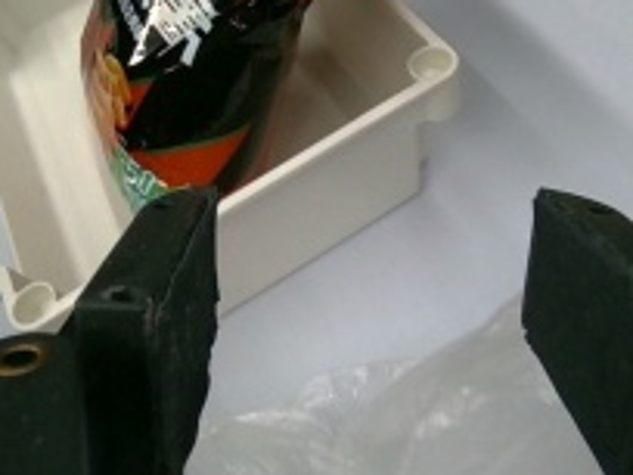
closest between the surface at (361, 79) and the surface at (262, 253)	The surface at (262, 253)
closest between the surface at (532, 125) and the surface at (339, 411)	The surface at (339, 411)
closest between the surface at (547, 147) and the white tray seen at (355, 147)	The white tray seen at (355, 147)
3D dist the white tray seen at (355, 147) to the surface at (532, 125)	0.12 meters
